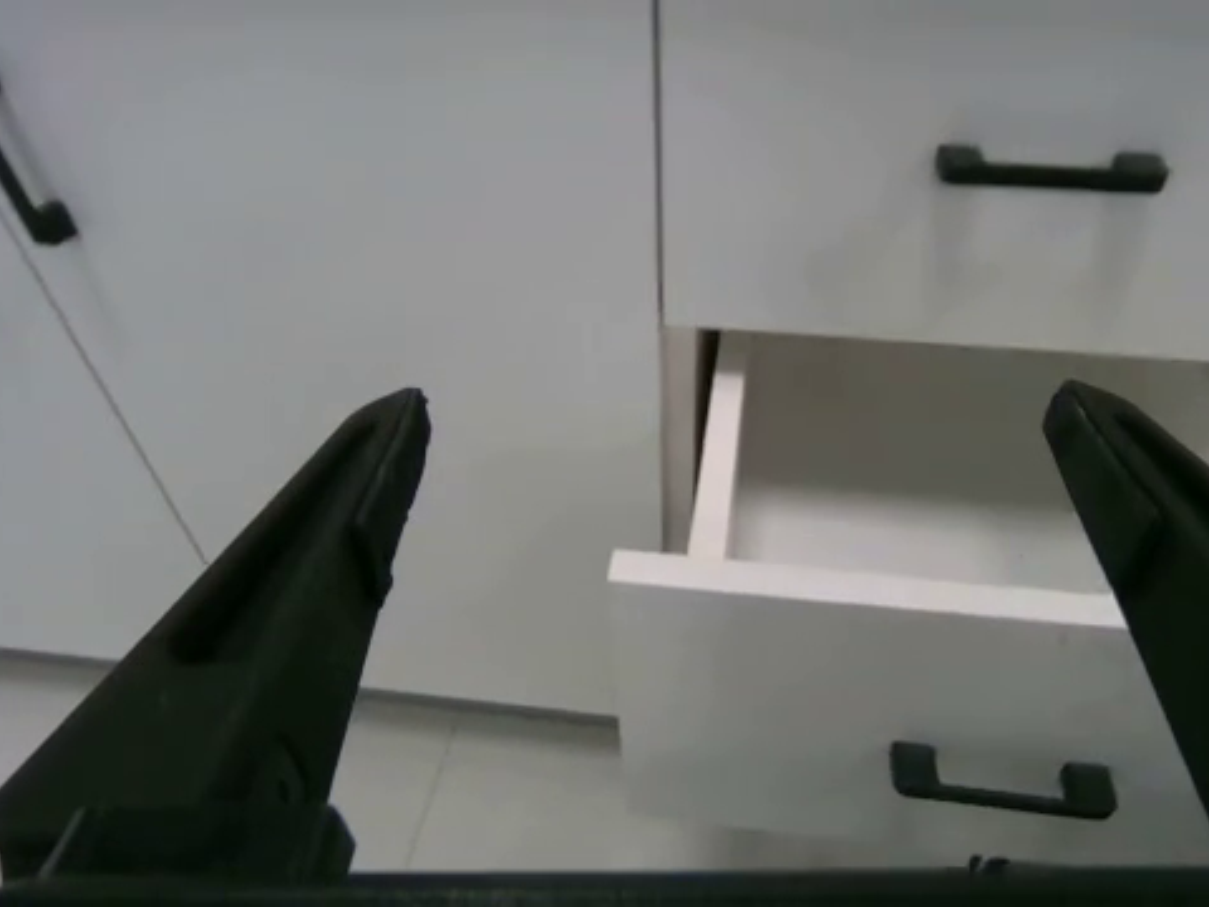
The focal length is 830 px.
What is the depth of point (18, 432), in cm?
58.5
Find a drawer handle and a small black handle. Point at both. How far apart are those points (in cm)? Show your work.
Drawer handle: at (1086, 802), depth ≈ 38.2 cm
Small black handle: at (1137, 172), depth ≈ 36.5 cm
Gap in the image plane ≈ 28.8 cm
Depth gap = 38.2 - 36.5 = 1.7 cm
Total distance = √(gap in the image plane² + depth gap²) = √(28.8² + 1.7²) = 28.9 cm
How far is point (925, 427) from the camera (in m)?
0.654
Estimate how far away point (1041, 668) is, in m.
0.343
